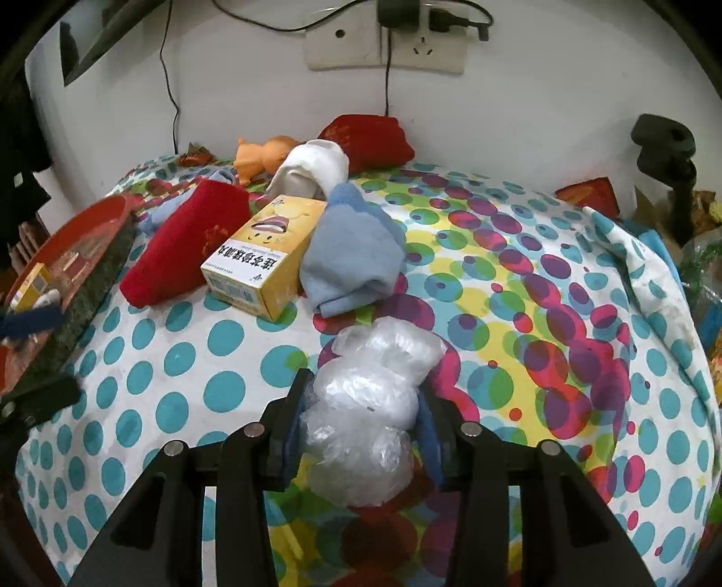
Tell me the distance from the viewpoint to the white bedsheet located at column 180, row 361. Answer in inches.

5.4 inches

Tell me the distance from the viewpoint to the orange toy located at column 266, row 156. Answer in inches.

9.7 inches

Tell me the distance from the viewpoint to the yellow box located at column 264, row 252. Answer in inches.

5.8 inches

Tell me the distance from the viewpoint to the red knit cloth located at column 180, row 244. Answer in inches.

5.5 inches

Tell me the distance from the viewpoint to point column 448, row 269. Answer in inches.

6.9 inches

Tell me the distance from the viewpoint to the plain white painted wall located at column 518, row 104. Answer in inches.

7.6 inches

